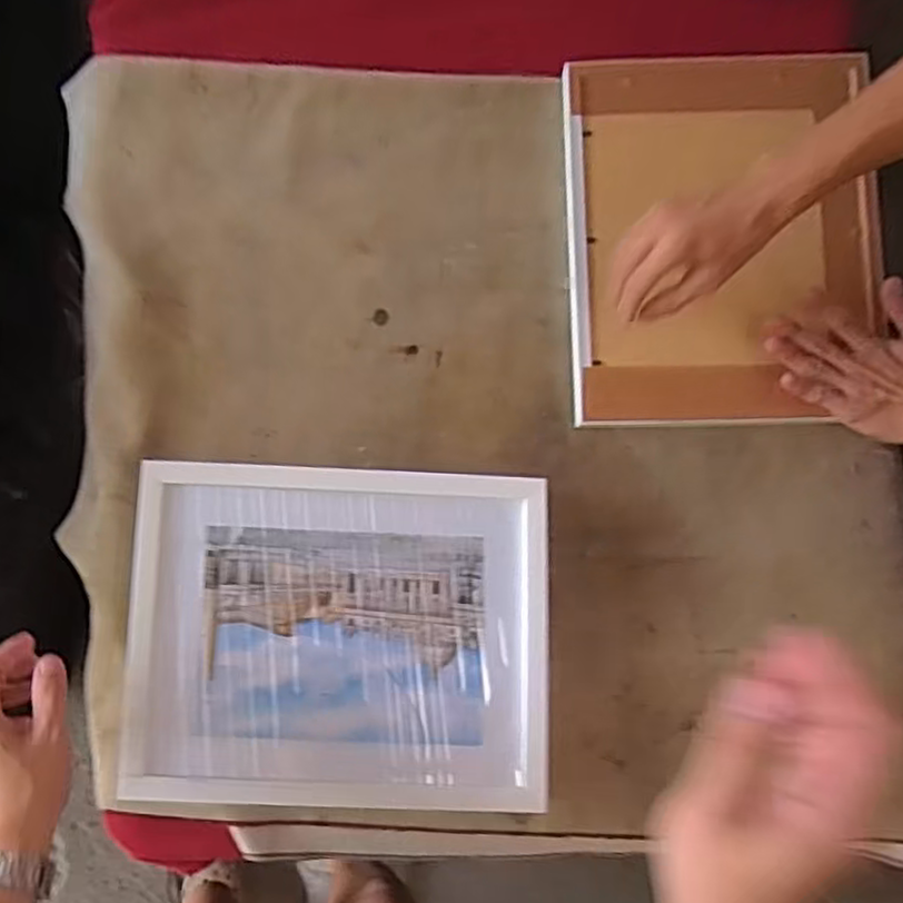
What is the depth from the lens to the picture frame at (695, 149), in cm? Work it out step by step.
Edge pixels: (722, 58), (722, 425)
Real size across the line of sight ≈ 31.7 cm
Size in the image = 425 − 58 = 367 px
Focal length ≈ 780 px
Depth = focal length × real size ÷ size in the image = 780 × 31.7 ÷ 367 = 67.4 cm
